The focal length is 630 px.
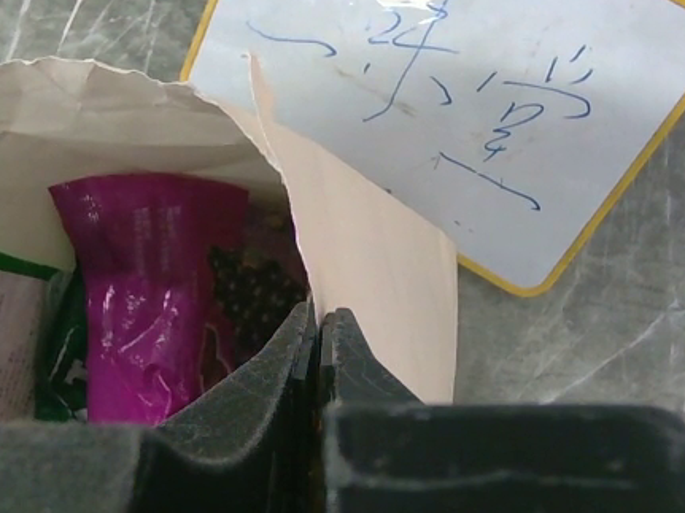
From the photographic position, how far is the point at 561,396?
0.453 meters

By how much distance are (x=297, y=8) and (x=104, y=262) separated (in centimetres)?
21.3

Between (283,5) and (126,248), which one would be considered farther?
(283,5)

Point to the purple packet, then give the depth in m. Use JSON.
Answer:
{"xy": [148, 294], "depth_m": 0.295}

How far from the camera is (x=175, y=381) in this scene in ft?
0.931

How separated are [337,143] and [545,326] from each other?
0.202 metres

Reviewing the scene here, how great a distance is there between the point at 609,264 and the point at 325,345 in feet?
1.324

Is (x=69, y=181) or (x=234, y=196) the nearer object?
(x=69, y=181)

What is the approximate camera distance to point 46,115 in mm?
234

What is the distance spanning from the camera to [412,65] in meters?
0.401

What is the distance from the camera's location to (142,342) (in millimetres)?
288

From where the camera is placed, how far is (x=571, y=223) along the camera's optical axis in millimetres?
414

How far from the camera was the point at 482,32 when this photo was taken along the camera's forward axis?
15.07 inches

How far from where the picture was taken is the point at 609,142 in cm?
38.8

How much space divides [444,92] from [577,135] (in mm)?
89

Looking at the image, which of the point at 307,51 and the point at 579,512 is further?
the point at 307,51

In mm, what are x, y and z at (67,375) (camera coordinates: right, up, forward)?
(-136, -59, 311)

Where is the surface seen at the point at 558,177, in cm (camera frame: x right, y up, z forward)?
(14.1, 5.2, 40.4)

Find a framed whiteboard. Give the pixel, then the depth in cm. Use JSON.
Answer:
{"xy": [463, 72], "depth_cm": 39.5}
